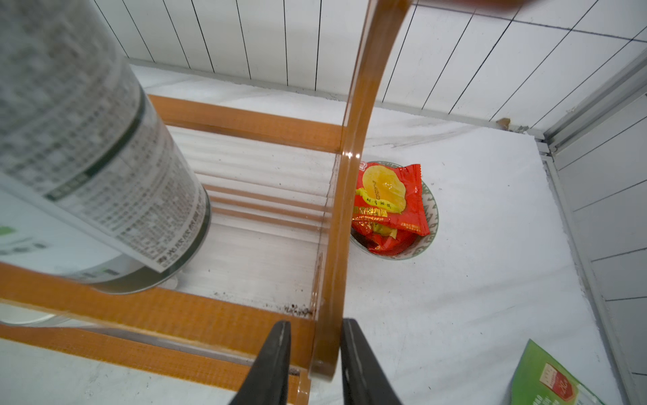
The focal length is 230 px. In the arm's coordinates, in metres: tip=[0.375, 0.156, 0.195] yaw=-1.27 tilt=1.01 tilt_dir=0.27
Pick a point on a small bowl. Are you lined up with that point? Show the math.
Small bowl: pixel (432, 224)
Spot straight below the gripper: (316, 332)
Offset right in the image ≈ 0.143 m
Offset up in the image ≈ 0.113 m
Image right, in the arm's axes = (cos(yaw), sin(yaw)) = (cos(-1.27), sin(-1.27)) = (0.296, -0.955)
Image up, in the arm's axes = (-sin(yaw), cos(yaw)) = (0.955, 0.296)
Move = offset right * image right + offset up * image up = 0.143 * (0.296, -0.955) + 0.113 * (0.955, 0.296) = (0.150, -0.103) m
Goal = tip + move = (0.375, 0.156) + (0.150, -0.103) = (0.525, 0.053) m
Distance to move = sqrt(0.150^2 + (-0.103)^2) = 0.182 m
Lined up (within 0.02 m)? 0.182 >= 0.02, so no
